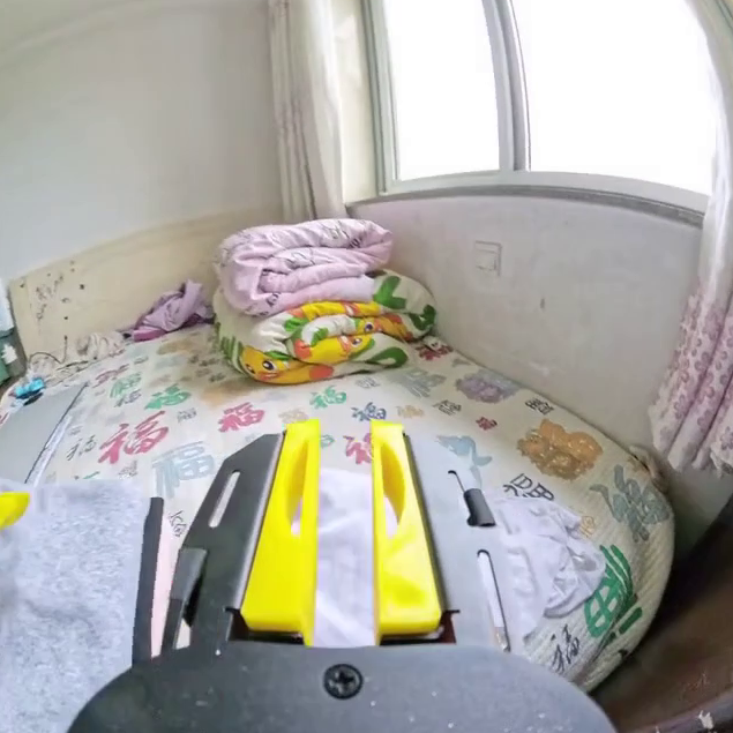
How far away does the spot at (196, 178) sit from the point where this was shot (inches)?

74 in.

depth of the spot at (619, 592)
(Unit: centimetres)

28 cm.

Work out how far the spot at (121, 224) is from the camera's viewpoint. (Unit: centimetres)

172 cm.

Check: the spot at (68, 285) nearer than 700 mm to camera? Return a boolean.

False

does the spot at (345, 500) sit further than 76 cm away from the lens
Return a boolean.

False

